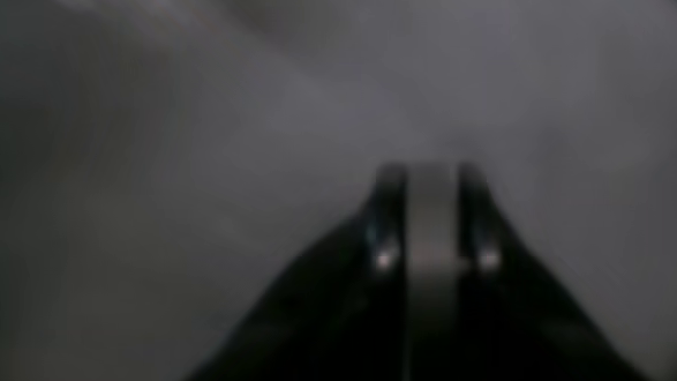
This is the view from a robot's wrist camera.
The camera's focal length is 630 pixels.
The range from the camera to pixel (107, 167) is 155 millimetres.
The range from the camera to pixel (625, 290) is 155 millimetres.
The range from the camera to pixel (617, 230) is 154 millimetres.
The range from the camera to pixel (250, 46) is 152 millimetres.
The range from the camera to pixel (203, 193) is 154 millimetres.
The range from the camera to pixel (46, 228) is 156 millimetres.
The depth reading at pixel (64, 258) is 157 millimetres.
